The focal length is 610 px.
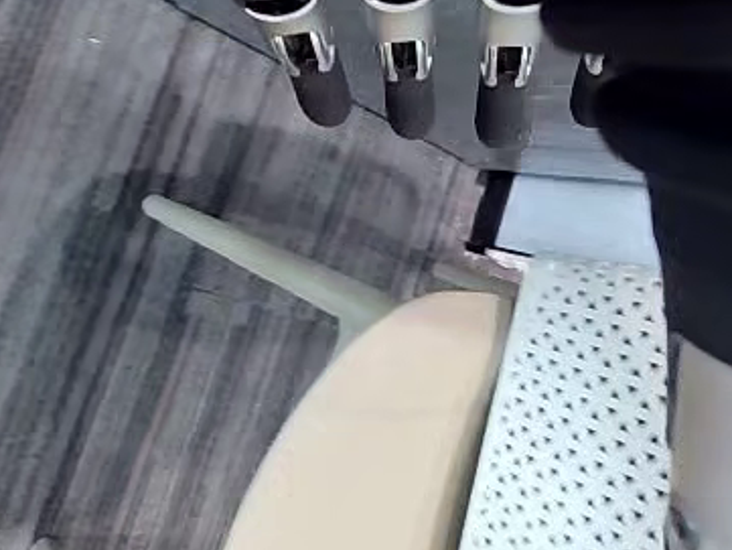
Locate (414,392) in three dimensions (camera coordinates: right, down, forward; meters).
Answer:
(0.027, 0.061, 0.327)

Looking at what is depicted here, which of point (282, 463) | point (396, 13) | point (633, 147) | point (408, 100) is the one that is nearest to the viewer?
point (633, 147)

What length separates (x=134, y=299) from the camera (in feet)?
2.23

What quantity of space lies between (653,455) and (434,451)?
0.12 metres

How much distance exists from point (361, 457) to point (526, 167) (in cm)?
59.4

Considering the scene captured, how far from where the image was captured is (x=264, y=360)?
2.551 ft

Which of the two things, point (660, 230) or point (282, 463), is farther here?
point (282, 463)

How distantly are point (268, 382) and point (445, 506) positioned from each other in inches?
18.03

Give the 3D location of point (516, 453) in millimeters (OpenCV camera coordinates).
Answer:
(84, 98, 341)

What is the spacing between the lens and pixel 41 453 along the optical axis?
664 millimetres

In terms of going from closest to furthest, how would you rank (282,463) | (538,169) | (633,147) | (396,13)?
(633,147) < (396,13) < (282,463) < (538,169)

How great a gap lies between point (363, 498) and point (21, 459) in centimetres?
46.5

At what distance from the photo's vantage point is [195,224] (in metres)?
0.56

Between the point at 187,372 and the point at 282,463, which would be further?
the point at 187,372

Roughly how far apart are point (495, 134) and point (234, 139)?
556mm

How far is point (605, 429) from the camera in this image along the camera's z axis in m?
0.30

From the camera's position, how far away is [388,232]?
0.84 metres

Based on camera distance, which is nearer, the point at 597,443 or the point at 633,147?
the point at 633,147

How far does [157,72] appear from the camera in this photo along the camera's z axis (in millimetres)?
633

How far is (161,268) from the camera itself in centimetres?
68.4

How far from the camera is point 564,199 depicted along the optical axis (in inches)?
31.60

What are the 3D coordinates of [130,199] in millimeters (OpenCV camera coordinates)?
(-233, -77, 651)

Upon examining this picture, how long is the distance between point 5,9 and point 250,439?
518 millimetres
